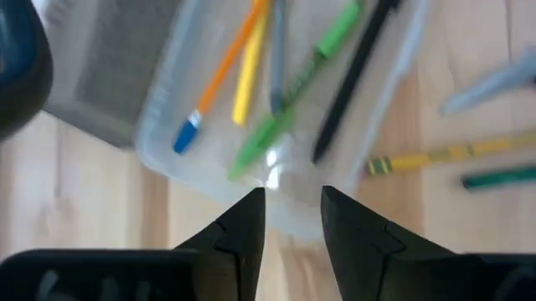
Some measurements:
If the green marker at pixel x=276, y=124 and the black pen at pixel x=374, y=29 swapped places, would the green marker at pixel x=276, y=124 end up farther left in the picture?
=> no
Which is horizontally closer to the left edge of the image, the black pen at pixel x=374, y=29 or the green marker at pixel x=276, y=124?
=> the green marker
